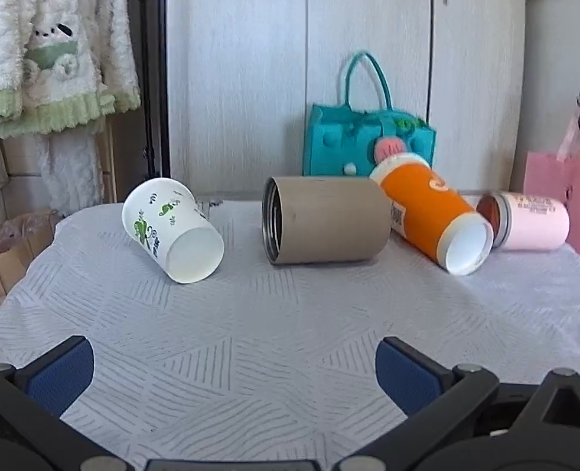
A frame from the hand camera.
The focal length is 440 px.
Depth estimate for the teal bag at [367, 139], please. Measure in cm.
approximately 93.2 centimetres
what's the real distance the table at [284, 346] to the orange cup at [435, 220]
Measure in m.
approximately 0.196 metres
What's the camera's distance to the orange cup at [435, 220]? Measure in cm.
approximately 39.3 centimetres
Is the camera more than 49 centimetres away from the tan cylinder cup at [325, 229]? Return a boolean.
false
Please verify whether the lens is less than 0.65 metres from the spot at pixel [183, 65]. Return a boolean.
false
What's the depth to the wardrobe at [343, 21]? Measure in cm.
approximately 101.4 centimetres
